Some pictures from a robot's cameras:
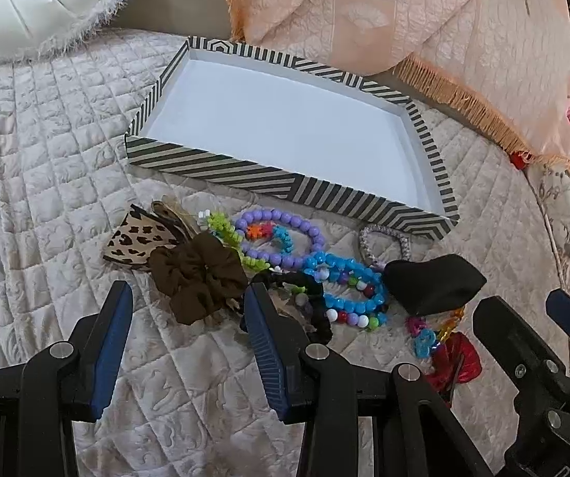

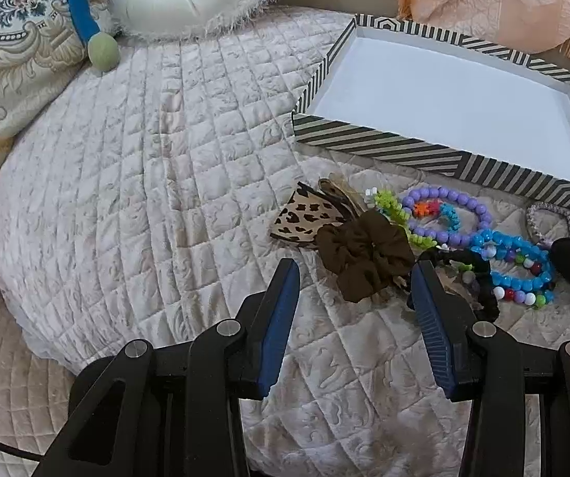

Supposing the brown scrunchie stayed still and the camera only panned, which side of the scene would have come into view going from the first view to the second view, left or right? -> Left
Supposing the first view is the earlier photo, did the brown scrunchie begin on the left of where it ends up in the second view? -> Yes
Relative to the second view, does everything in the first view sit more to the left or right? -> Left
